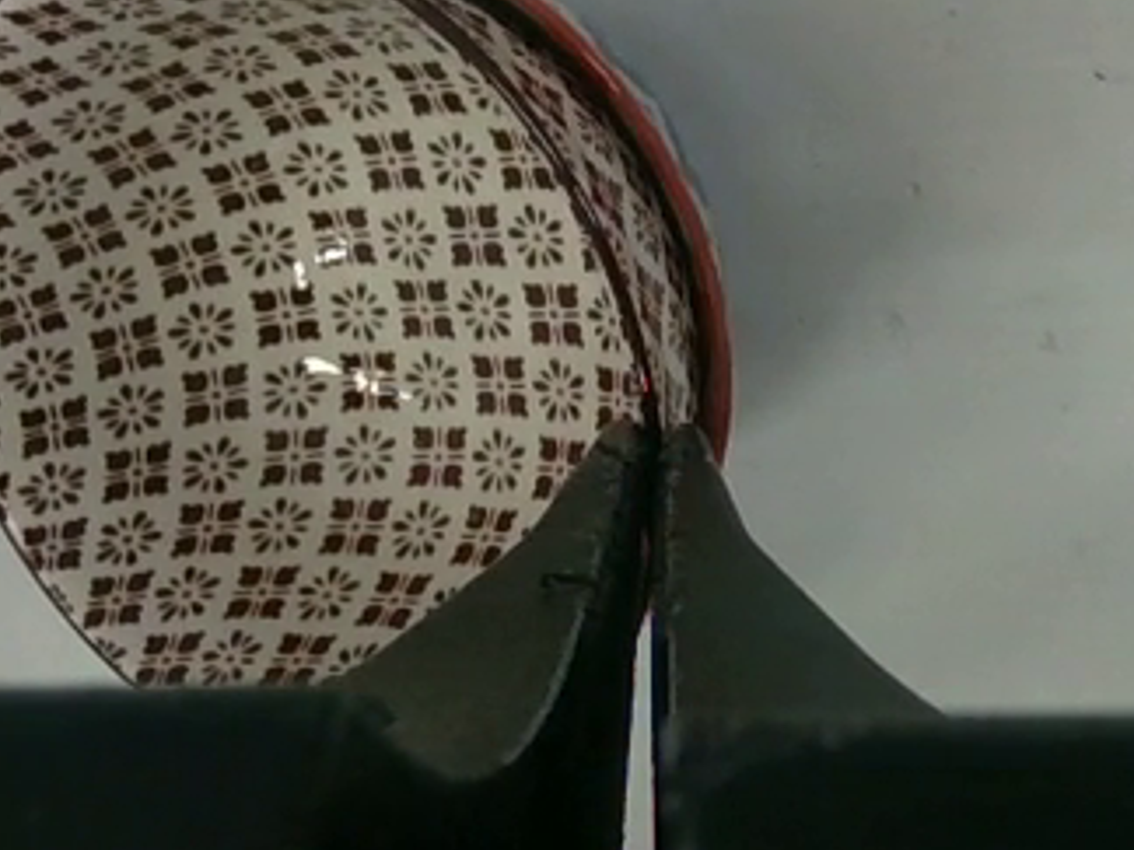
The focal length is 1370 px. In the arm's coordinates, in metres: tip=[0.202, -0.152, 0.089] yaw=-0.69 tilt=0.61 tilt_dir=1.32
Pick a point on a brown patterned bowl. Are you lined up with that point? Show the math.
Brown patterned bowl: pixel (299, 267)
Going straight down, the gripper lands at: (802, 315)
Offset right in the image ≈ -0.079 m
Offset up in the image ≈ 0.008 m
Image right, in the arm's axes = (cos(yaw), sin(yaw)) = (cos(-0.69), sin(-0.69)) = (0.771, -0.637)
Image up, in the arm's axes = (-sin(yaw), cos(yaw)) = (0.637, 0.771)
Move = offset right * image right + offset up * image up = -0.079 * (0.771, -0.637) + 0.008 * (0.637, 0.771) = (-0.056, 0.056) m
Target = tip + move = (0.202, -0.152) + (-0.056, 0.056) = (0.146, -0.096) m
Distance to move = sqrt((-0.056)^2 + 0.056^2) = 0.079 m
Lined up (within 0.02 m)? 0.079 >= 0.02, so no
